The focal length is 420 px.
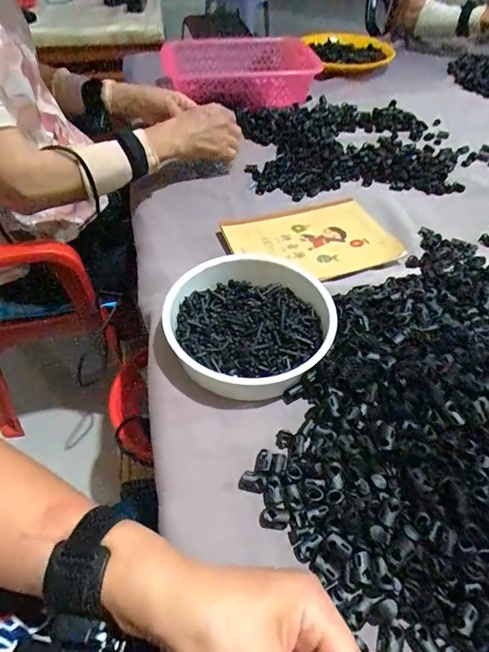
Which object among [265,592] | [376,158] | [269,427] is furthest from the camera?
[376,158]

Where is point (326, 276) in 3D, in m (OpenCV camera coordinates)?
(0.100, -0.061, 0.509)

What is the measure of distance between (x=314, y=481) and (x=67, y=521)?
178 mm

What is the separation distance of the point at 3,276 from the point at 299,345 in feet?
1.632

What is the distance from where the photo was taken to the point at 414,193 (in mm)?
643

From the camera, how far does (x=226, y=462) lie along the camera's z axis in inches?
13.50

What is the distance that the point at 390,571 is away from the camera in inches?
11.22

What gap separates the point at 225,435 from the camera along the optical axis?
1.171 feet

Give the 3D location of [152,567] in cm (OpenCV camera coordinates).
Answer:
(-5.1, 13.5, 23.3)

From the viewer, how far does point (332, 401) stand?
0.362 meters

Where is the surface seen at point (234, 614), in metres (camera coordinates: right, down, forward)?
(-0.005, 0.151, 0.218)

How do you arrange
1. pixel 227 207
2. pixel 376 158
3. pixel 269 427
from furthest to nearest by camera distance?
1. pixel 376 158
2. pixel 227 207
3. pixel 269 427

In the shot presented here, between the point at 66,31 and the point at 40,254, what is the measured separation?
1.088 metres

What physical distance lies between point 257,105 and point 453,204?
15.88 inches

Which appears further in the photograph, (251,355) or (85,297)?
(85,297)

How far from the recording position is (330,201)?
0.625 meters

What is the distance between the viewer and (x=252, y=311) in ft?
1.386

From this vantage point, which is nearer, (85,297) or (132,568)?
(132,568)

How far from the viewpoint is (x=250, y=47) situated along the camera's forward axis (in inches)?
34.55

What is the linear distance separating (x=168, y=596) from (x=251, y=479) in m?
0.122

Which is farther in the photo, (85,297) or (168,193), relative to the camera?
(85,297)

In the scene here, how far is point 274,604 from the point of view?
8.78 inches

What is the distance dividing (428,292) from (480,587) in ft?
0.896
